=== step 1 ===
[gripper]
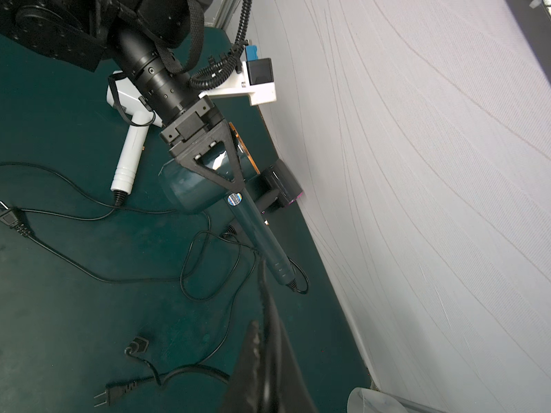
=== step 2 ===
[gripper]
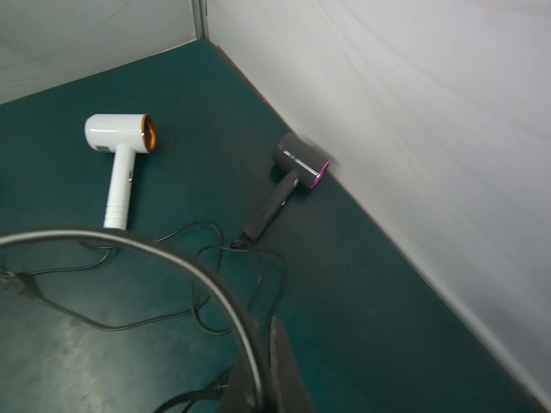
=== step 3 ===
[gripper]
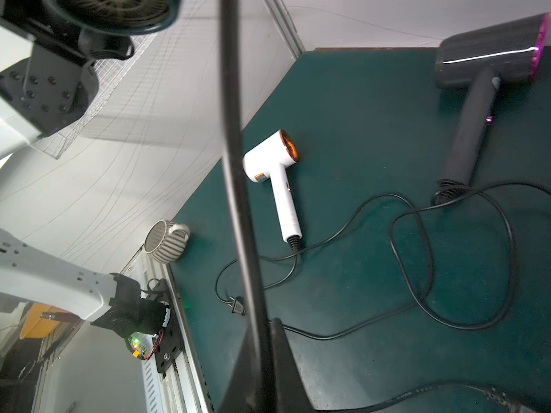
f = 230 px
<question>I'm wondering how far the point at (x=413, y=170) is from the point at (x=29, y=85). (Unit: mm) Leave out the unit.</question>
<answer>487</answer>
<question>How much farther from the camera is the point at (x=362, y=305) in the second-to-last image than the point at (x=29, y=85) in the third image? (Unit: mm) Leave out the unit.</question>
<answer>265</answer>
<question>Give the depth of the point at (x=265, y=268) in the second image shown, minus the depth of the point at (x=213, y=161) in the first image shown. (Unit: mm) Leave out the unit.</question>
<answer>200</answer>
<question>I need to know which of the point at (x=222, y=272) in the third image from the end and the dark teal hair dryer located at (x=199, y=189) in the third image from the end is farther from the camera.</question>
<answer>point at (x=222, y=272) in the third image from the end</answer>
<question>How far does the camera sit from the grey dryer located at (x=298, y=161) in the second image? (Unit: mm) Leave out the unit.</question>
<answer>501</answer>
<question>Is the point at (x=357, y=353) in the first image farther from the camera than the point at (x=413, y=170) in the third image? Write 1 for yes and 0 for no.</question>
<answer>1</answer>
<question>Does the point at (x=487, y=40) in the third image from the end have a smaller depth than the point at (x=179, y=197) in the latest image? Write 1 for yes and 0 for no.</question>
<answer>1</answer>
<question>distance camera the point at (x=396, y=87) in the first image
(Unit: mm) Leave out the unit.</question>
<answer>482</answer>
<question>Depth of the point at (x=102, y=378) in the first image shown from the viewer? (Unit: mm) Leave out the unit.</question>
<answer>371</answer>
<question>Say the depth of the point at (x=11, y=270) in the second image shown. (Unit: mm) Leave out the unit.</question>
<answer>376</answer>
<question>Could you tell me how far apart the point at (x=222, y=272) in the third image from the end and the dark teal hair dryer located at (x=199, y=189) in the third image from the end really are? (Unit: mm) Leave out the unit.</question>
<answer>323</answer>
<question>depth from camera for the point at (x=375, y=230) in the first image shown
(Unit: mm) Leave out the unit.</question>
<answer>604</answer>
